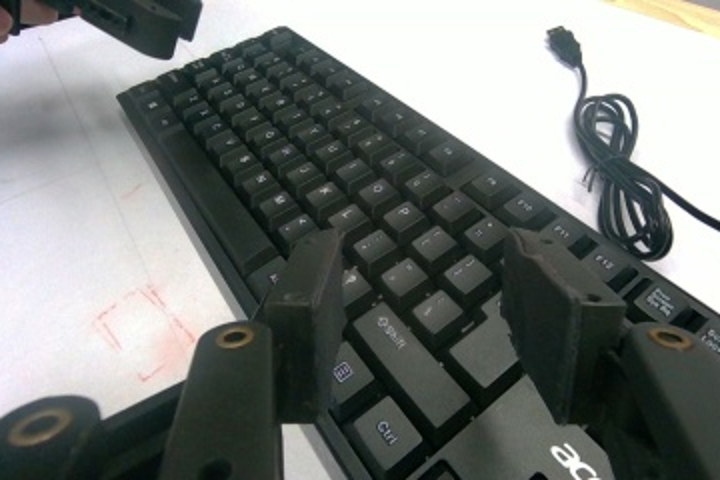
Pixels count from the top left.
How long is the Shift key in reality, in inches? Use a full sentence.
At its longest, the Shift key measures roughly 1.9 inches.
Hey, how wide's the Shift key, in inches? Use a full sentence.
In reality, the Shift key is 0.7 inches wide.
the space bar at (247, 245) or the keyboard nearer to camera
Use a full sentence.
Looking at the space bar at (247, 245) and the keyboard, what sits nearer the lens is the space bar.
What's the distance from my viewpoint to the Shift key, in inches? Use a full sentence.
From the look of it, the Shift key is 5.2 inches from the camera.
